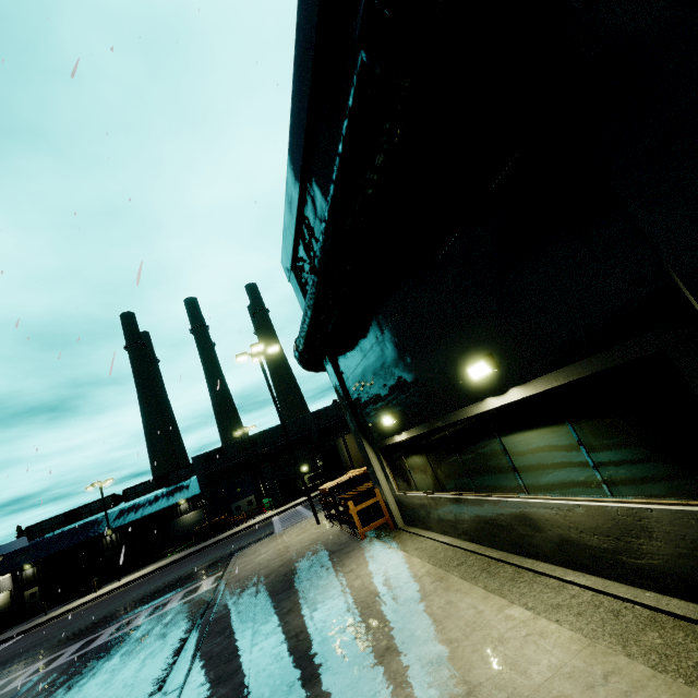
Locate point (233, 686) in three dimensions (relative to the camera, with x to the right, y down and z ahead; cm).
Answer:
(-189, 555, 573)

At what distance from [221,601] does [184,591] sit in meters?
7.82

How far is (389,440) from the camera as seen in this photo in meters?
10.1

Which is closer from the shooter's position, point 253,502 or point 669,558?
point 669,558

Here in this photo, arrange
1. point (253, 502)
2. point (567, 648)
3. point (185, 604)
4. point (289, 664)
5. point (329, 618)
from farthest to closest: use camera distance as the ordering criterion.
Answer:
1. point (253, 502)
2. point (185, 604)
3. point (329, 618)
4. point (289, 664)
5. point (567, 648)

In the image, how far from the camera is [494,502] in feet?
20.7

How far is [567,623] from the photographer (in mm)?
4191

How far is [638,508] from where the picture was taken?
386 centimetres

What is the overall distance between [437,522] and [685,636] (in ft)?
18.9

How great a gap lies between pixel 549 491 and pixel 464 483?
7.67 ft

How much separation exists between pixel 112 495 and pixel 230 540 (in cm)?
3254

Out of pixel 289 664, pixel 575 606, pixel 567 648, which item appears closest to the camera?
pixel 567 648

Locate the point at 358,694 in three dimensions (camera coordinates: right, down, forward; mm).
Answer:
(114, 4254, 4301)

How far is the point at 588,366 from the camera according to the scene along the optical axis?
12.8ft

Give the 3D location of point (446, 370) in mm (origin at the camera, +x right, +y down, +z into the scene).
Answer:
(1803, 393, 6445)

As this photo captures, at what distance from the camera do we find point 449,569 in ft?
22.6

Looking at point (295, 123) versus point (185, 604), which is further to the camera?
point (185, 604)

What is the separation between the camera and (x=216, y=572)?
1848cm

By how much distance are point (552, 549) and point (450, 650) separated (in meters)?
2.17

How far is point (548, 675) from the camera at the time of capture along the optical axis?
342cm

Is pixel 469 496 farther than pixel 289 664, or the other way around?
pixel 469 496

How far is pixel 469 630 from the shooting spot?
458 centimetres

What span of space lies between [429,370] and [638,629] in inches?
174
